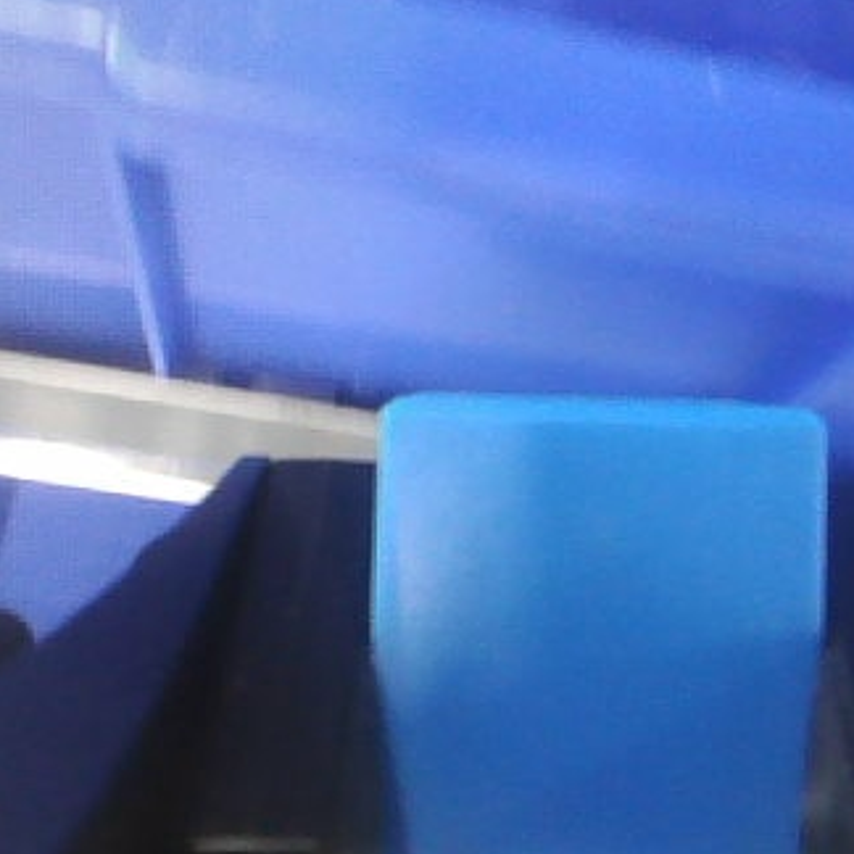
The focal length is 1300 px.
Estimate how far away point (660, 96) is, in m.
0.18
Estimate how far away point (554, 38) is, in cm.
18.1
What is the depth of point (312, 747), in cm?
8.5
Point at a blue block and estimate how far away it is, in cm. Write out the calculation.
Position in the image: (599, 570)
Opposite edges: (376, 632), (819, 644)
Apparent span = √((819 − 376)² + (644 − 632)²) = 443 px
Physical span ≈ 3.3 cm
Depth = focal length × physical span ÷ apparent span = 1300 × 3.3 ÷ 443 = 9.7 cm
